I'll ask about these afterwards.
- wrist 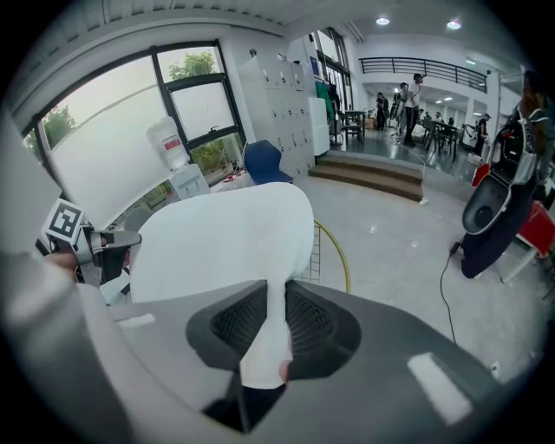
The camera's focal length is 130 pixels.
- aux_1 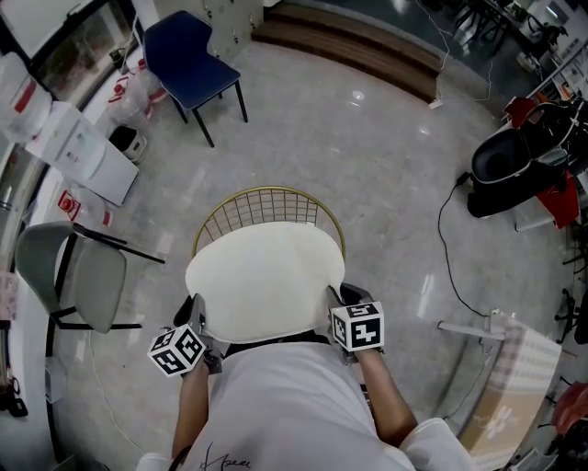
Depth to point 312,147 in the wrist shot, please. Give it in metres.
2.03 meters
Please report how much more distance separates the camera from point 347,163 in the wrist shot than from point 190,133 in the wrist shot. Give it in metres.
0.56 meters
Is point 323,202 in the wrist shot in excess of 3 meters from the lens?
no
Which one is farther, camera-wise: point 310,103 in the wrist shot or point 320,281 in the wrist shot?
point 310,103 in the wrist shot
